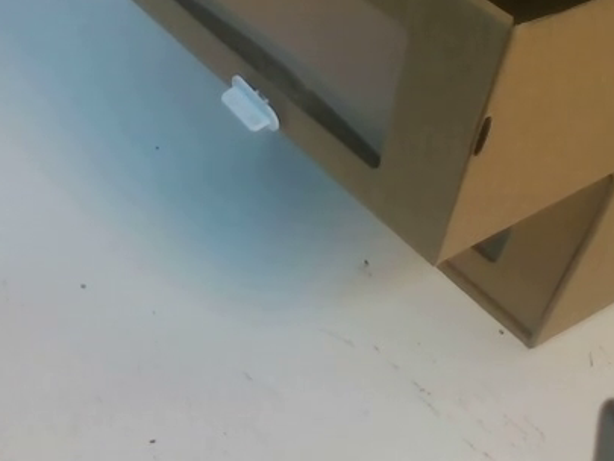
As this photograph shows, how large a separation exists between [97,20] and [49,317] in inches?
14.86

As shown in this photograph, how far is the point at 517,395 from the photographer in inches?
22.25

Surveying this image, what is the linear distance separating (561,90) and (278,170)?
339mm

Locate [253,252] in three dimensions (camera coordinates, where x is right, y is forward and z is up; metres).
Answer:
(-0.036, 0.624, -0.015)

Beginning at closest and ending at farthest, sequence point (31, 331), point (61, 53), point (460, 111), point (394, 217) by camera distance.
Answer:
point (460, 111), point (394, 217), point (31, 331), point (61, 53)

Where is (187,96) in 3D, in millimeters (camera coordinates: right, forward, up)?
(-98, 763, 110)

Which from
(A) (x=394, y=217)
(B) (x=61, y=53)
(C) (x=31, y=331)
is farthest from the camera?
(B) (x=61, y=53)

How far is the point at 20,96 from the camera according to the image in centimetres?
71.6

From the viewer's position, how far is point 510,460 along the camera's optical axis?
0.523 meters

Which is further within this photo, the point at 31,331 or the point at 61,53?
the point at 61,53

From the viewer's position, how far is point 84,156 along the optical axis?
2.204 feet

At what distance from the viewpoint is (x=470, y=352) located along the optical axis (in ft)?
1.926

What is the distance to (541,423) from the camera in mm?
550

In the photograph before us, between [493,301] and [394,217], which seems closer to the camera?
[394,217]

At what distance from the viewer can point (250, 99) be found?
1.568 ft

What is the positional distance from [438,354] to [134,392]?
0.195 m

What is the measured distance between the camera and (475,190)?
1.318 feet

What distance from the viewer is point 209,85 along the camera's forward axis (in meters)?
0.782

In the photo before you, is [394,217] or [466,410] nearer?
[394,217]

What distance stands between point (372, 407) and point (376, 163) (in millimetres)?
167

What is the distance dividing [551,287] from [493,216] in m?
0.152

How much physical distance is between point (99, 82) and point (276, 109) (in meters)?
0.317

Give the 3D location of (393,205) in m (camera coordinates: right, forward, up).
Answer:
(0.041, 0.433, 0.012)
